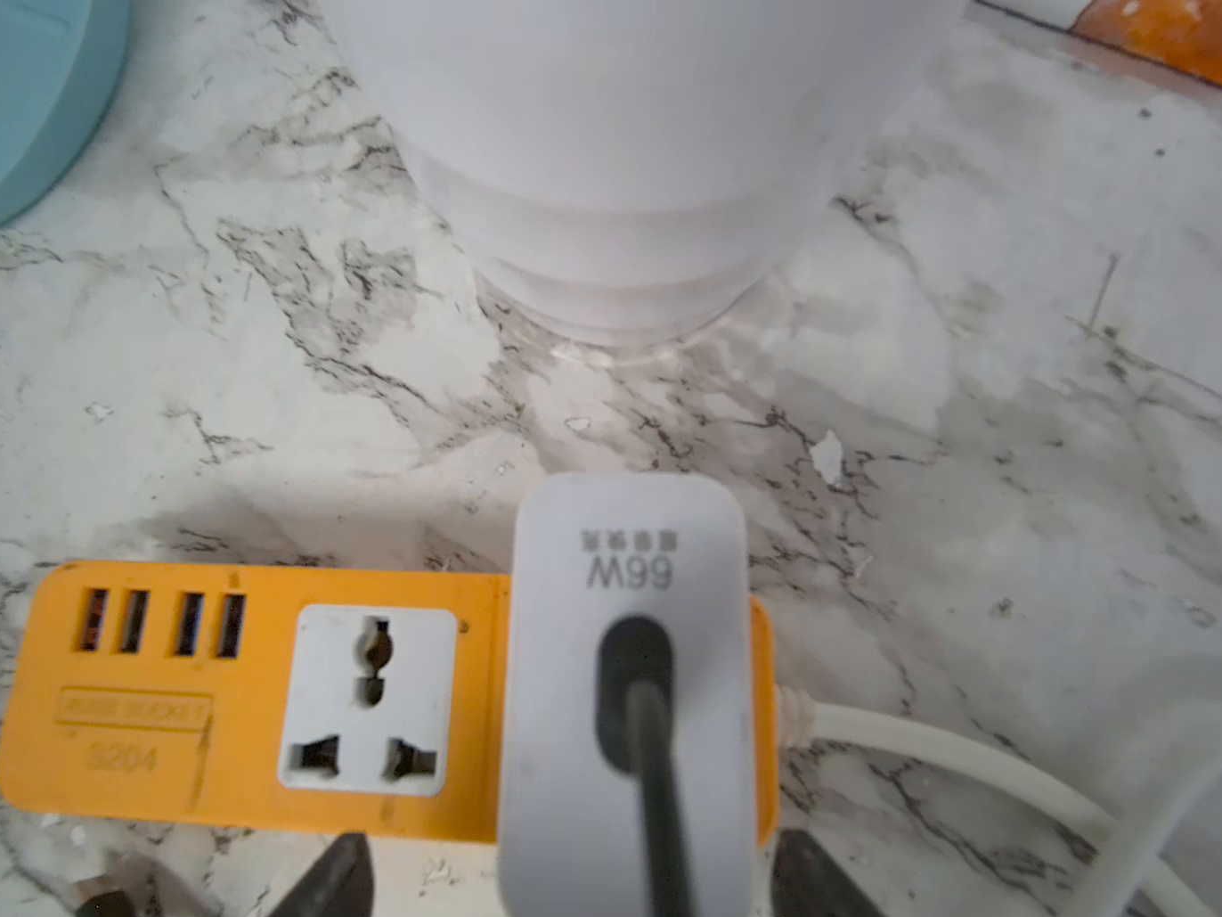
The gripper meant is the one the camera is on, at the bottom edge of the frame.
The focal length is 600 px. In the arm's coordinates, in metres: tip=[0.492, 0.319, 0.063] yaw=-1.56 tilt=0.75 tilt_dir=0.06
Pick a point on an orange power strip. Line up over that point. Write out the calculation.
Orange power strip: at (252, 695)
Spot straight below the gripper: (568, 824)
Offset right in the image ≈ -0.063 m
Offset up in the image ≈ 0.026 m
Image right, in the arm's axes = (cos(yaw), sin(yaw)) = (cos(-1.56), sin(-1.56)) = (0.011, -1.000)
Image up, in the arm's axes = (-sin(yaw), cos(yaw)) = (1.000, 0.011)
Move = offset right · image right + offset up · image up = -0.063 · (0.011, -1.000) + 0.026 · (1.000, 0.011) = (0.025, 0.063) m
Goal = tip + move = (0.492, 0.319) + (0.025, 0.063) = (0.517, 0.382) m
Distance to move = √(0.025² + 0.063²) = 0.068 m
Lined up already (within 0.02 m)? 0.068 ≥ 0.02, so no
